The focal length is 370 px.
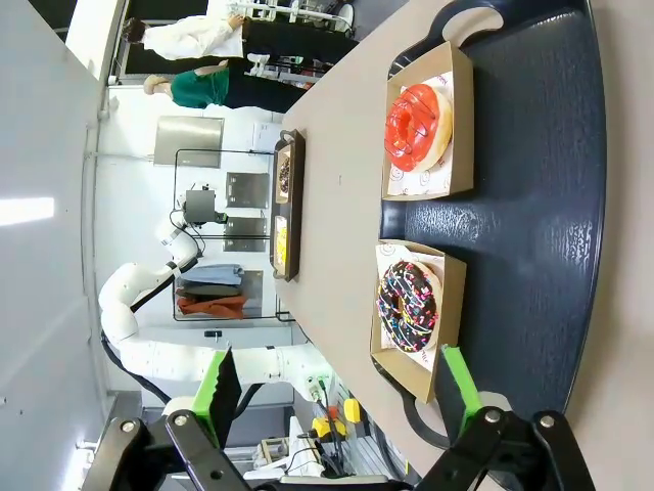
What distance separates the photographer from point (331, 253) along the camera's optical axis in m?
0.685

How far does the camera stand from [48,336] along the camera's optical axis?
7.716ft

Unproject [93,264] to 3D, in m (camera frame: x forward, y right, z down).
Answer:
(3.526, -2.641, 0.113)

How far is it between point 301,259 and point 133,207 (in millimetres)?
3488

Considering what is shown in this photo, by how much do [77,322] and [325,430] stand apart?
3222 millimetres

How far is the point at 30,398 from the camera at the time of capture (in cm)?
189.4

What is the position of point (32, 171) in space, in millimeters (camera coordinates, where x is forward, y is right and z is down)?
(2046, -2208, -609)

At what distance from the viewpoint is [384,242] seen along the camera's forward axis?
40.9cm

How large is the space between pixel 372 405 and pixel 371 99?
0.450m

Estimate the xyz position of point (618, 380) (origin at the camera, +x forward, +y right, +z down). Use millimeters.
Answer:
(174, 181, 79)

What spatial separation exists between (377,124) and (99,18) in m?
4.070

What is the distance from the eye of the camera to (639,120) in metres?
0.159

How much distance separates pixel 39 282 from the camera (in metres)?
2.246

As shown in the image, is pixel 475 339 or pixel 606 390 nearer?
pixel 606 390

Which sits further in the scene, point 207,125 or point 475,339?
point 207,125

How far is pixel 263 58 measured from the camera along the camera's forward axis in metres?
2.487

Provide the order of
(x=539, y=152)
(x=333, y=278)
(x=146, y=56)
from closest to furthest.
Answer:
(x=539, y=152)
(x=333, y=278)
(x=146, y=56)

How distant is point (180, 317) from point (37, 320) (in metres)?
1.820

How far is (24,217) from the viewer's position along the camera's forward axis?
199.0 cm

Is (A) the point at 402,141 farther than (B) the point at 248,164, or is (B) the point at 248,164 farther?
(B) the point at 248,164

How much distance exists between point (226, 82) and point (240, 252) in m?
2.093

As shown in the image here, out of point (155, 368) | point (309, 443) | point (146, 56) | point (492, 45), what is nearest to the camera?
point (492, 45)

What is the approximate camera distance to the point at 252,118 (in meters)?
3.890
